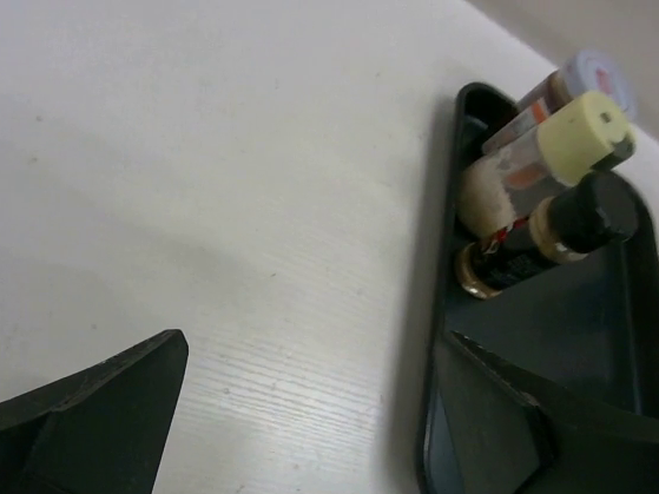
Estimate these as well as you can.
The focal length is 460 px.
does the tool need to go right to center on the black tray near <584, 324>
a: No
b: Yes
b: Yes

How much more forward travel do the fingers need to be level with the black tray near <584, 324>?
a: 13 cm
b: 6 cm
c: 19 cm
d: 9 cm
a: 13 cm

